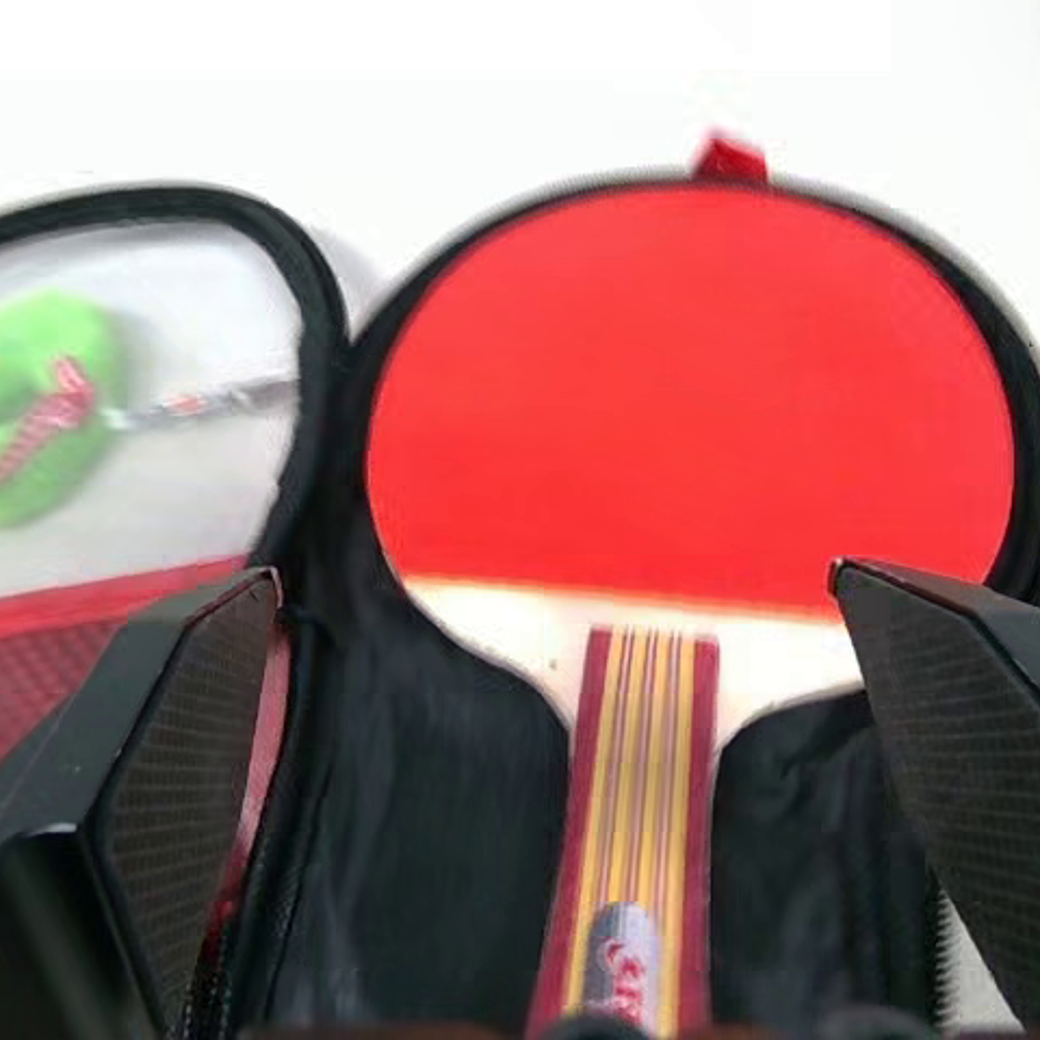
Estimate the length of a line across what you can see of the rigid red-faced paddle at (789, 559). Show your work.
Real size ≈ 12.2 cm
Endpoints: (491, 656), (1012, 487)
Size in pixels = √((1012 − 491)² + (656 − 487)²) = 548 px
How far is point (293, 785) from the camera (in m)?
0.179
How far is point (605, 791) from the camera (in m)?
0.169
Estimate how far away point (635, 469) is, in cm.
20.7
